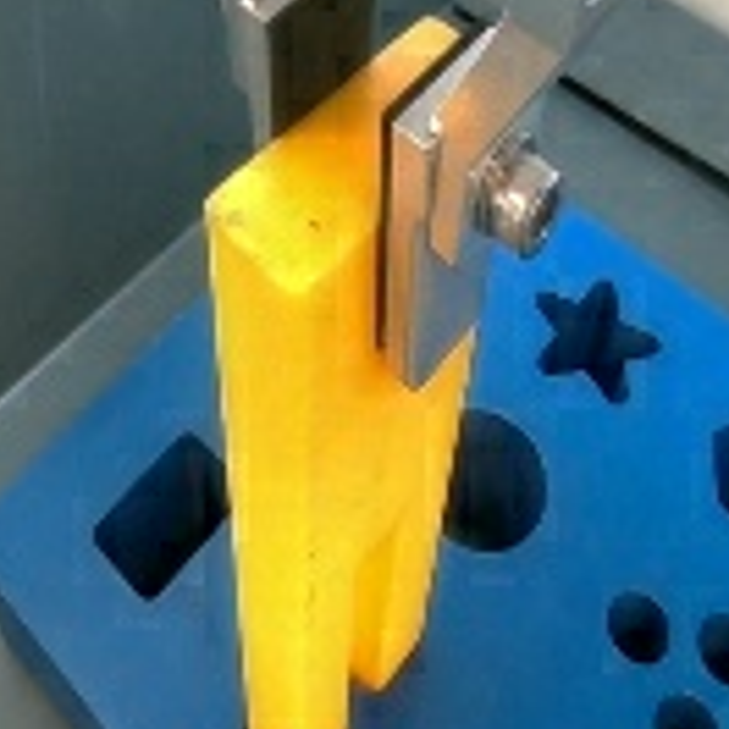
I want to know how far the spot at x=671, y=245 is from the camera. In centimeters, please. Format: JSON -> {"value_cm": 41.5}
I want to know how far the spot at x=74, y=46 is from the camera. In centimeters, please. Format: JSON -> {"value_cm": 33.8}
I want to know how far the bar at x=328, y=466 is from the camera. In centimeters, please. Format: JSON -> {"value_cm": 15.4}
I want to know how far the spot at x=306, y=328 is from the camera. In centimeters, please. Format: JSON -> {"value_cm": 12.9}
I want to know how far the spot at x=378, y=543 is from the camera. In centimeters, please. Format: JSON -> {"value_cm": 19.8}
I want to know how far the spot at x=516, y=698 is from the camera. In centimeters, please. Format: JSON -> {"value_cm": 23.9}
